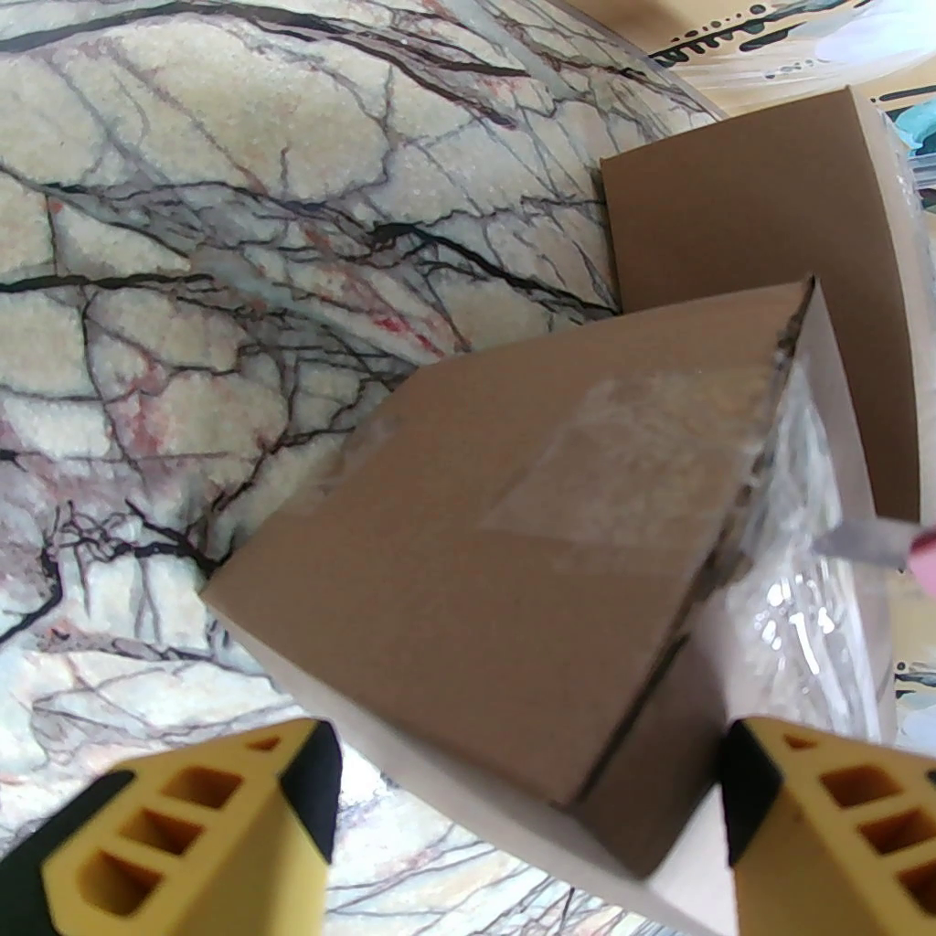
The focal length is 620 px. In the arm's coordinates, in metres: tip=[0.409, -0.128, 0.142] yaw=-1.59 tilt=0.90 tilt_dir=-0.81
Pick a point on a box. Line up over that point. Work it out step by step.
Box: pixel (481, 592)
Going straight down, the gripper lands at: (499, 730)
Error right in the image ≈ 0.008 m (measured parallel to the ground, though from here the point appears left of the landing spot)
Error up in the image ≈ 0.021 m
Image right, in the arm's axes = (cos(yaw), sin(yaw)) = (cos(-1.59), sin(-1.59)) = (-0.019, -1.000)
Image up, in the arm's axes = (-sin(yaw), cos(yaw)) = (1.000, -0.019)
Move = error right × image right + error up × image up = 0.008 × (-0.019, -1.000) + 0.021 × (1.000, -0.019) = (0.021, -0.008) m
Target = tip + move = (0.409, -0.128) + (0.021, -0.008) = (0.430, -0.136) m
Length of the move = √(0.021² + (-0.008)²) = 0.022 m
Lined up to begin with (within 0.02 m)? 0.022 ≥ 0.02, so no
